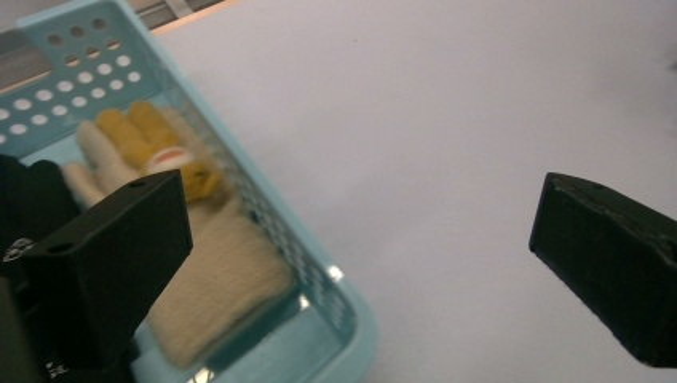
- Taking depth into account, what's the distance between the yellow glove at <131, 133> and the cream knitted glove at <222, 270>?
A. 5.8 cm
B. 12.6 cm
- B. 12.6 cm
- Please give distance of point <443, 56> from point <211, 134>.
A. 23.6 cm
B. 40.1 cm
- A. 23.6 cm
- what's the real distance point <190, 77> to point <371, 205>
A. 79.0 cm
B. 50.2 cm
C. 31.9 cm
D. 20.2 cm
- D. 20.2 cm
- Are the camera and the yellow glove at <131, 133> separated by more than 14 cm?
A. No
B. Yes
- B. Yes
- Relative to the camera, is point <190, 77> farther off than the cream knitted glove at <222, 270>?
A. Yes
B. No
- A. Yes
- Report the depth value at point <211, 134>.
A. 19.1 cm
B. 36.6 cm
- A. 19.1 cm
